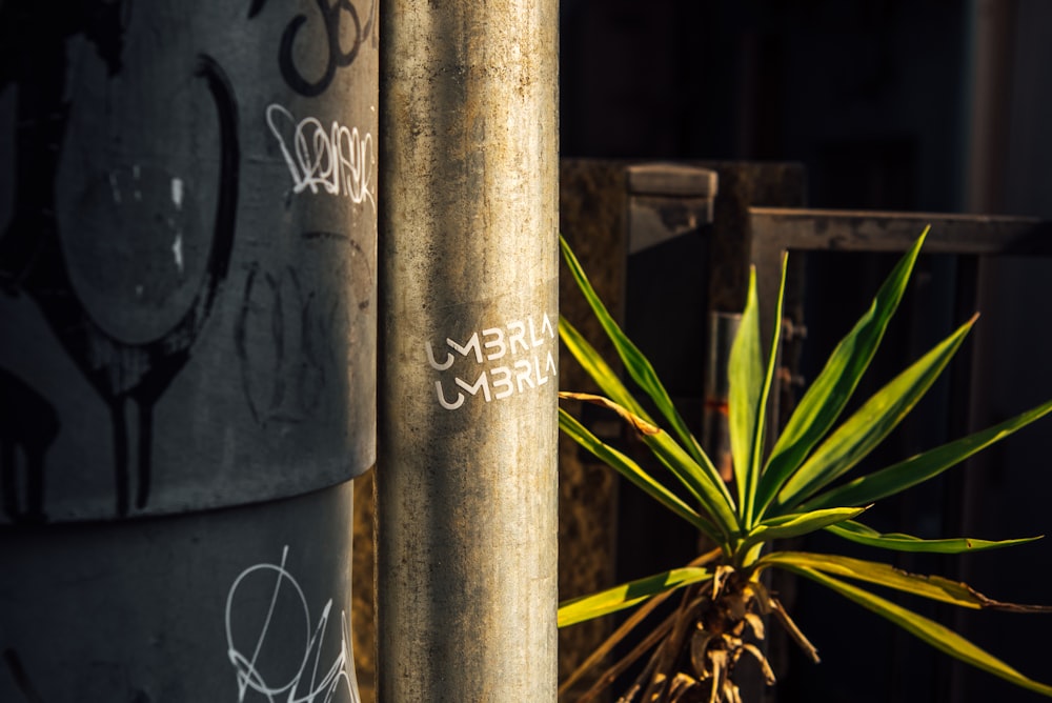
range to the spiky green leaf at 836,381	1.65 m
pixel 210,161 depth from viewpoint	1.29 m
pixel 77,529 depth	1.26 m
